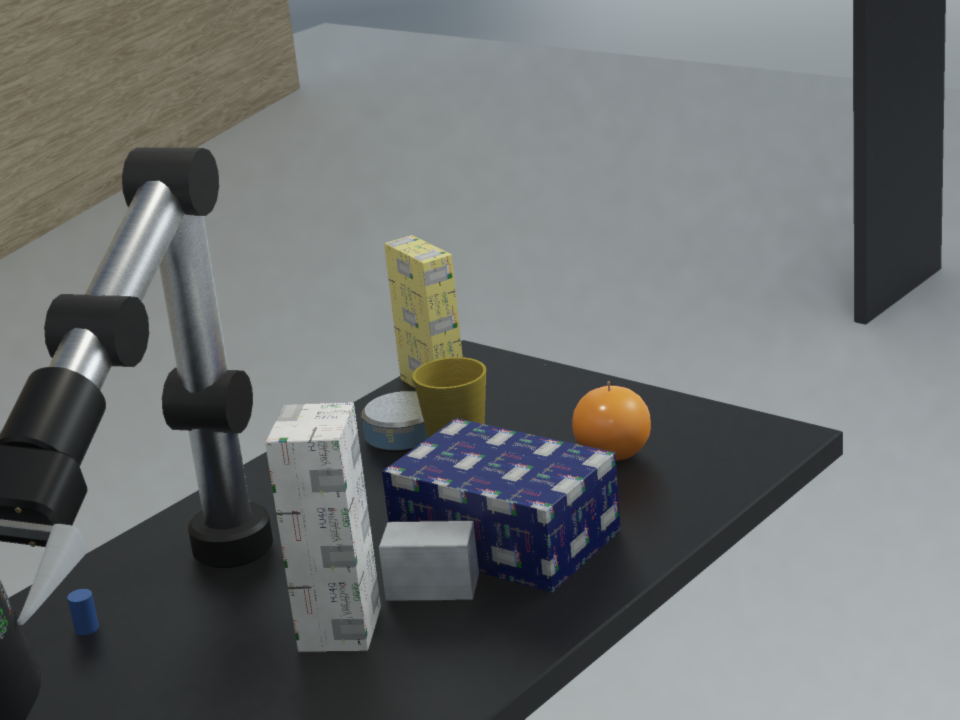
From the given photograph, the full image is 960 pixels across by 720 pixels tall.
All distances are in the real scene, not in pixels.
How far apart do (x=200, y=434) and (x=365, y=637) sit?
262 mm

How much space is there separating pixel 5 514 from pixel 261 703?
0.925 feet

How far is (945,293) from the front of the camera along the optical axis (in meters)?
4.460

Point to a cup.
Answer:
(450,391)

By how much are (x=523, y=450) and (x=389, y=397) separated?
293mm

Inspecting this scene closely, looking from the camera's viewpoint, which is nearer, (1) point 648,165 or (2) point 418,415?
(2) point 418,415

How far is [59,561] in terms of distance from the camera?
1.284 metres

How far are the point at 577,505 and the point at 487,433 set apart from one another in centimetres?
14.5

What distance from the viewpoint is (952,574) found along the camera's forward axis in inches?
127.95

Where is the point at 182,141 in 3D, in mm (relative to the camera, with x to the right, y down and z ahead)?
(-1058, -777, 6212)

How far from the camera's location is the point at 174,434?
411.2 centimetres

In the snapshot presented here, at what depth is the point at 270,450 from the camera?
4.727 ft

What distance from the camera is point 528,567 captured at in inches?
62.07

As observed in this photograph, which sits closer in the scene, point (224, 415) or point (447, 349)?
point (224, 415)

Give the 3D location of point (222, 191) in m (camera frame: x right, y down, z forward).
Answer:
(-0.854, -0.559, 5.793)

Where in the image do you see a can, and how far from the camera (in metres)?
[394, 422], 1.844 metres

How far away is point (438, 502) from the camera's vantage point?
1610mm

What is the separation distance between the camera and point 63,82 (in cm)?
557.4

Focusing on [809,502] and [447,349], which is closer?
[447,349]
